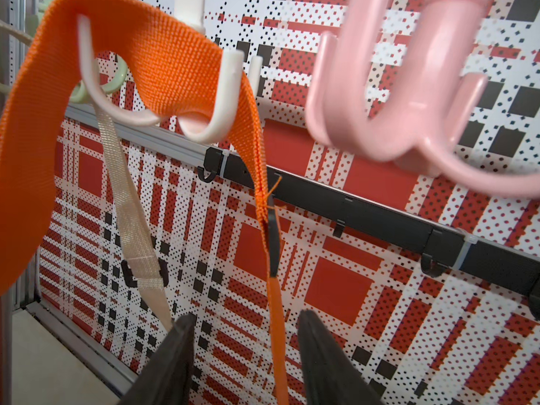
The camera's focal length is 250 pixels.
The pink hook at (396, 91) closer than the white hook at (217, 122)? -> yes
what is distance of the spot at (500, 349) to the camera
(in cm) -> 29.2 cm
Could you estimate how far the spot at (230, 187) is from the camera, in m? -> 0.358 m
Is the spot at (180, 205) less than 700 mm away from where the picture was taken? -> yes
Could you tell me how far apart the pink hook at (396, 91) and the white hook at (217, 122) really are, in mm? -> 59 mm
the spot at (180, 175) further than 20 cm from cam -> yes
